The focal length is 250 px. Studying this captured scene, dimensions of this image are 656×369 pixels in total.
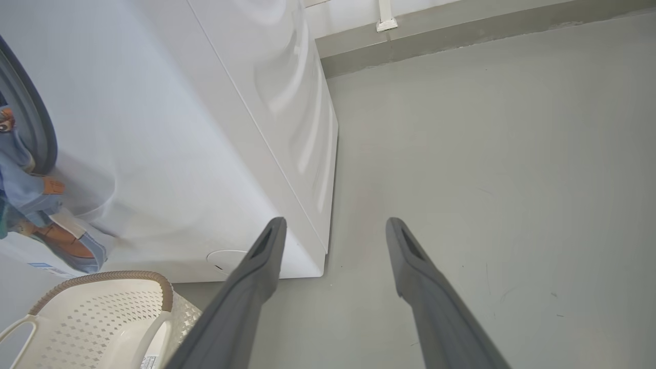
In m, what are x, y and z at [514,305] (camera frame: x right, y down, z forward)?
(0.235, 0.153, 0.305)

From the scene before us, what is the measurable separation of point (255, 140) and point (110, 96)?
108 mm

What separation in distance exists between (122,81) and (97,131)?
83 millimetres

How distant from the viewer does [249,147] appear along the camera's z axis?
0.226 meters

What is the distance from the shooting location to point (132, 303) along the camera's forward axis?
0.416m

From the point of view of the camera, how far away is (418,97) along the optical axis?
0.650 m

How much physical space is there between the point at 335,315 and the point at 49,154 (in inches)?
15.12

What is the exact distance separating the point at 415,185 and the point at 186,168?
15.27 inches

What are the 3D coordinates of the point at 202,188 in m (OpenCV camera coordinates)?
(-0.116, 0.006, 0.237)

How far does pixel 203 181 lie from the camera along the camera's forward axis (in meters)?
0.229

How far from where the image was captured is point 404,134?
1.889 ft

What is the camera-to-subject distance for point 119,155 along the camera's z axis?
0.212 m

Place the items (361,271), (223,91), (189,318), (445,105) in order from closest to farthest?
(223,91) < (189,318) < (361,271) < (445,105)

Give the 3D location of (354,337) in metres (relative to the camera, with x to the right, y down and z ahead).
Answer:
(0.039, 0.209, 0.337)

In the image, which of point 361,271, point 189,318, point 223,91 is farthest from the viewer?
point 361,271

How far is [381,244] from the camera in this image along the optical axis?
0.417m

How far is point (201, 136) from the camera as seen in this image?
187mm

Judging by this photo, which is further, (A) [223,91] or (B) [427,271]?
(A) [223,91]

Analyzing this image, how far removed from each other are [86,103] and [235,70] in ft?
0.381

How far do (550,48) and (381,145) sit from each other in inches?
21.06

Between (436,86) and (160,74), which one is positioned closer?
(160,74)

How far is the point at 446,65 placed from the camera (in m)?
0.707

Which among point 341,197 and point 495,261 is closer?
point 495,261
